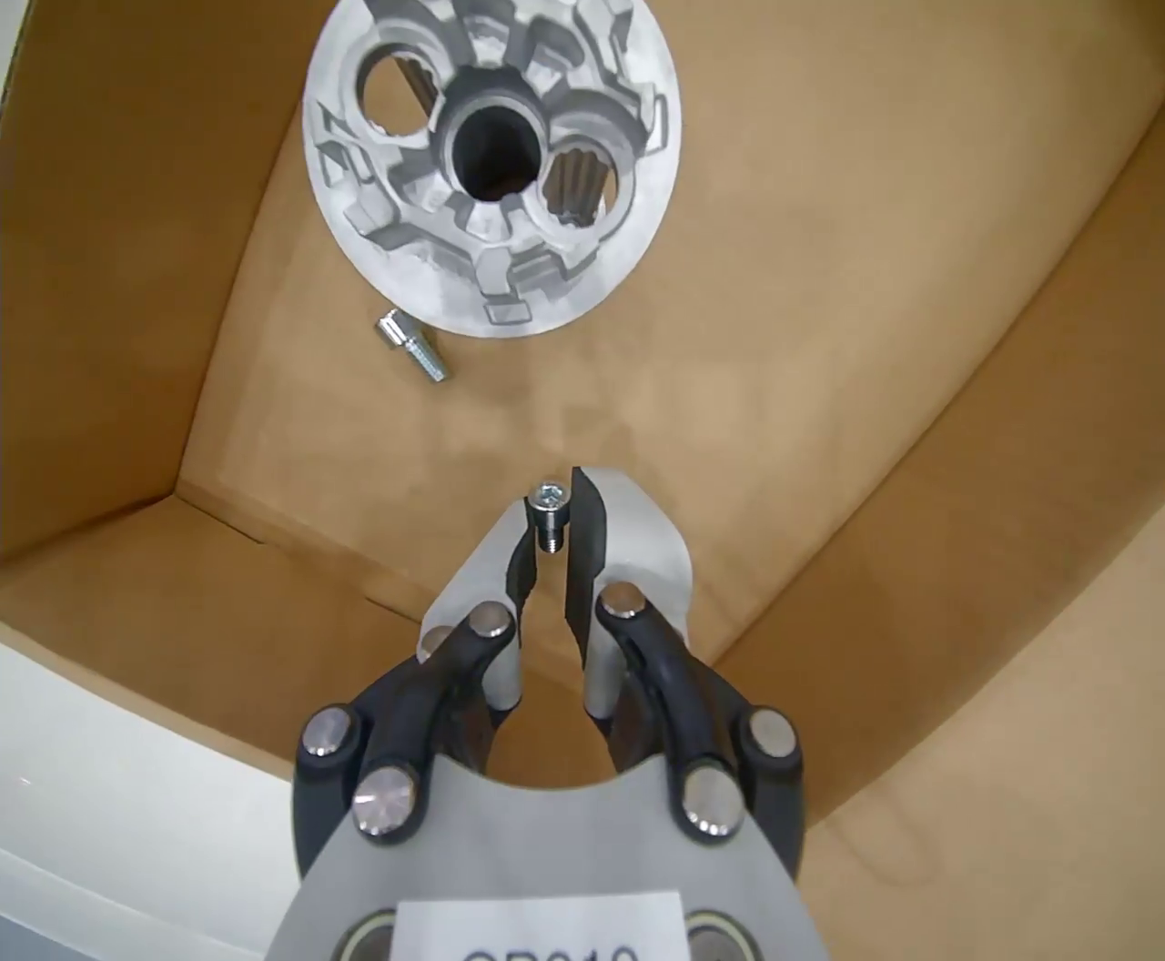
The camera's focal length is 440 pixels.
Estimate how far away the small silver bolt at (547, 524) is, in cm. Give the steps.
True size: about 2.0 cm
Edges: (547, 480), (547, 553)
Apparent size = 553 - 480 = 73 px
Depth = focal length * true size / apparent size = 440 * 2.0 / 73 = 12.1 cm
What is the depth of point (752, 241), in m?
0.120
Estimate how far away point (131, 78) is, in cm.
6.8
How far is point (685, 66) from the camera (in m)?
0.106
